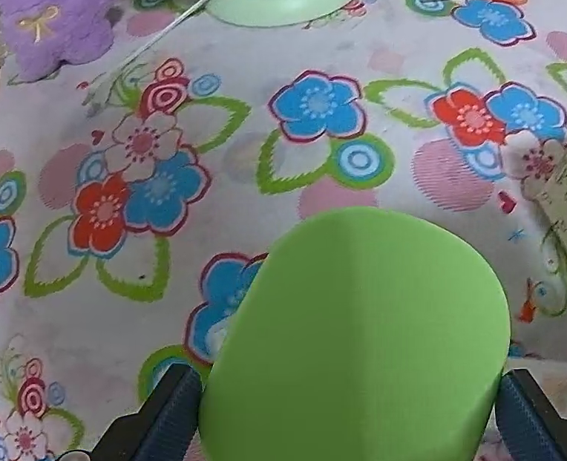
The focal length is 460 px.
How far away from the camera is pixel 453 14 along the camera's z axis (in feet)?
1.341

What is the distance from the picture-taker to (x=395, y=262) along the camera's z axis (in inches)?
4.75

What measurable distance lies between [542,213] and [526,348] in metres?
0.104

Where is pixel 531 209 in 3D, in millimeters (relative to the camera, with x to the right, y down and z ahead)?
(177, -16, 294)

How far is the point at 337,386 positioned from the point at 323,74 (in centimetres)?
32.1

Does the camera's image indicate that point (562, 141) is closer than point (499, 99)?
Yes

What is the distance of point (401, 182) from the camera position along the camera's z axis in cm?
31.7

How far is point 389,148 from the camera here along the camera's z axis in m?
0.333

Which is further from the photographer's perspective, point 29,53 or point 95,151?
point 29,53

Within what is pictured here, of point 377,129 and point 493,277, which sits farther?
point 377,129

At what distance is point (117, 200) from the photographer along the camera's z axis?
34.5 centimetres

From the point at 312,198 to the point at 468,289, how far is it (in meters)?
0.210

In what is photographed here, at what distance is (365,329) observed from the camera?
0.113 m

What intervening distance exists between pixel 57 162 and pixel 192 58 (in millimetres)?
160

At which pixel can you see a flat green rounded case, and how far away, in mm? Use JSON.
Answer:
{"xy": [357, 370], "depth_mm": 109}

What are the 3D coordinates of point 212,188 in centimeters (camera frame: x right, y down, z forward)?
(-5.3, -3.1, 33.6)

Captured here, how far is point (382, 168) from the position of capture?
325 mm

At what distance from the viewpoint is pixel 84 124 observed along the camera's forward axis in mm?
394
